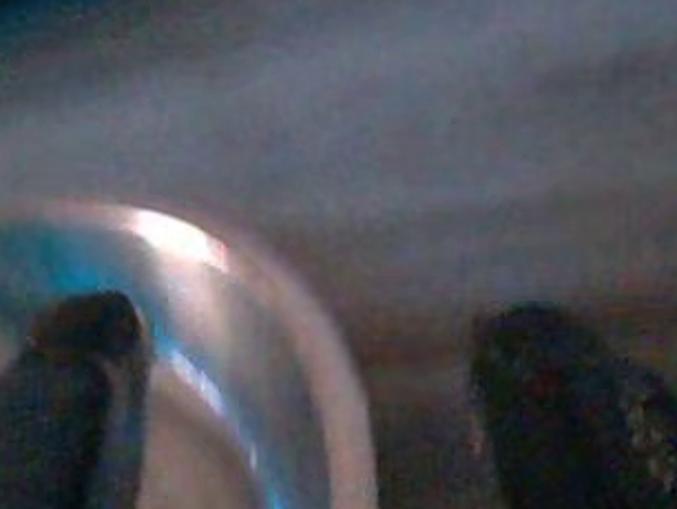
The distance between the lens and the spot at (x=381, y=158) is 20.0cm.
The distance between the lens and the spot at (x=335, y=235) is 18.4cm.
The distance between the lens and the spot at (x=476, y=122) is 19.8cm.
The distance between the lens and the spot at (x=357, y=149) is 20.5cm.
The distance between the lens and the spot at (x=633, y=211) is 16.6cm.
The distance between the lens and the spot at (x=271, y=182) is 20.5cm.
